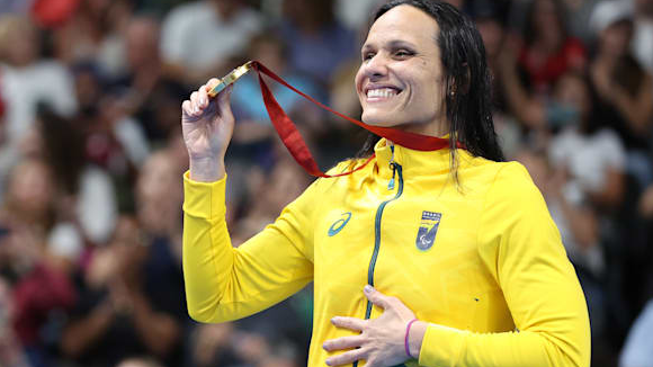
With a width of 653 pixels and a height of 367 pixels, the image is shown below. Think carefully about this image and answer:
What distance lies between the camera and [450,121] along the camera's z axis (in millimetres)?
4903

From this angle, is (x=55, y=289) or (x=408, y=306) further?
(x=55, y=289)

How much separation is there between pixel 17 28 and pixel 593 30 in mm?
4445

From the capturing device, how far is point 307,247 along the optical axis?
5121 millimetres

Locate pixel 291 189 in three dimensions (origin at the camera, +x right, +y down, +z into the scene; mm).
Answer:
(-217, 38, 11687)

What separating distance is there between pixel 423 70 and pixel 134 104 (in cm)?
941

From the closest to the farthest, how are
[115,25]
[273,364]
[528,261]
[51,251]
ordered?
[528,261], [273,364], [51,251], [115,25]

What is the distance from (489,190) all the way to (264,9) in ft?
34.4

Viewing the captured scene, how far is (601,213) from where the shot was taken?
1114cm

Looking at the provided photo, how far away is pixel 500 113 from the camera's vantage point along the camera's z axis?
1214cm

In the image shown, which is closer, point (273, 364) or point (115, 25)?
point (273, 364)

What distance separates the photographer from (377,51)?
4.94 metres

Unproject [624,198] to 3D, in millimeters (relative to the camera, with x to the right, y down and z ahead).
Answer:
(1730, 88, 11105)

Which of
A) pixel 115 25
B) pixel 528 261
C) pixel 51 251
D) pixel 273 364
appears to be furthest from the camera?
pixel 115 25

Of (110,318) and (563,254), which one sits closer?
(563,254)

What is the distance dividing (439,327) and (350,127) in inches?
323

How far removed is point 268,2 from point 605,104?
12.8ft

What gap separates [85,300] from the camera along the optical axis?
11562 mm

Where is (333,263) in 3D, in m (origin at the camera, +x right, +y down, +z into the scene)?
(0.02, 0.20, 4.77)

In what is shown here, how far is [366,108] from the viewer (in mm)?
4910

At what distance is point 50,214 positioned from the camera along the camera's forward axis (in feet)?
42.7

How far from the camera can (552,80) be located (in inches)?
493

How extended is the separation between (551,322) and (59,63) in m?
10.9
